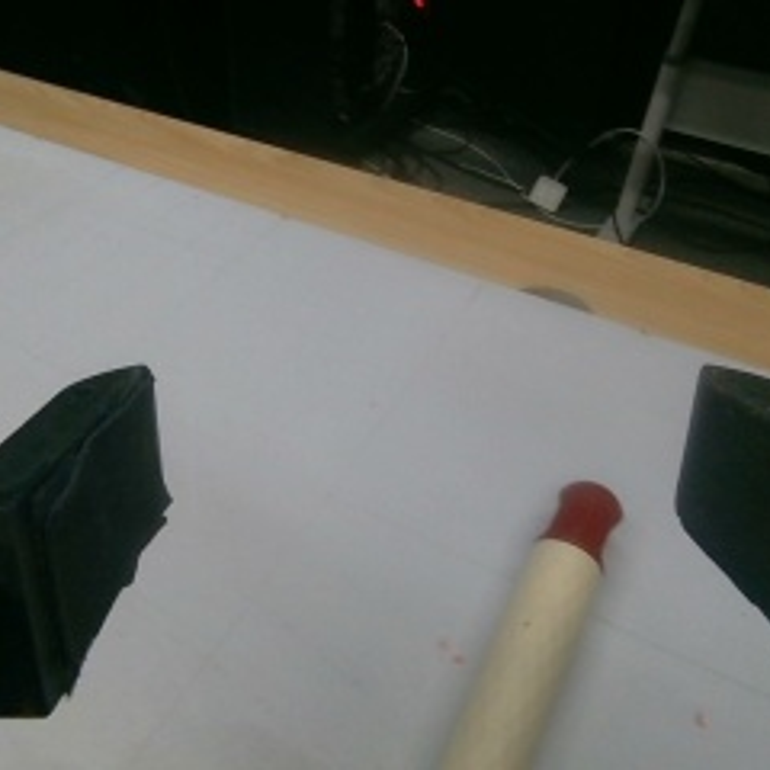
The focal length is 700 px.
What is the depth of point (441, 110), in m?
1.873
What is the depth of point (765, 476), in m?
0.082
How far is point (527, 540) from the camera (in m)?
0.244
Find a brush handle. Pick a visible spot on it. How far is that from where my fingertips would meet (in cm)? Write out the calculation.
Where the fingertips would meet: pixel (419, 438), depth: about 11.2 cm
Brush handle: pixel (498, 729), depth: about 18.1 cm
Forward = object depth - fingertip depth = 18.1 - 11.2 = 6.9 cm
Right of the fingertips: about 2.7 cm
Down from the fingertips: about 8.2 cm
Straight-line distance = sqrt(forward^2 + right^2 + down^2) = sqrt(6.9^2 + 2.7^2 + 8.2^2) = 11.1 cm
